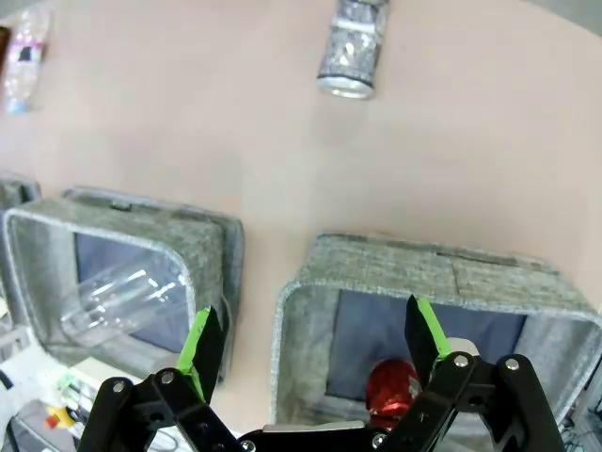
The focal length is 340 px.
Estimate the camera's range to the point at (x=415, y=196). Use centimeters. Looking through the camera, the point at (x=415, y=196) is about 31.7cm away.
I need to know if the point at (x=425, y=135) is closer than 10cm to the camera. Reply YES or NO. NO
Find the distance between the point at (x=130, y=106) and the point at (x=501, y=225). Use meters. The estimated distance from the point at (x=501, y=225) to the point at (x=130, y=106) is 0.442m.
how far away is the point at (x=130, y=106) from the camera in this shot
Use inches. The z-distance from the camera to the point at (x=130, y=106) is 14.6in.
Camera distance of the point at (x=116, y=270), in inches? The point at (x=116, y=270) is at a depth of 16.1in.
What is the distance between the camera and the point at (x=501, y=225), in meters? From the viewpoint of this photo, the point at (x=501, y=225) is 0.302m away.
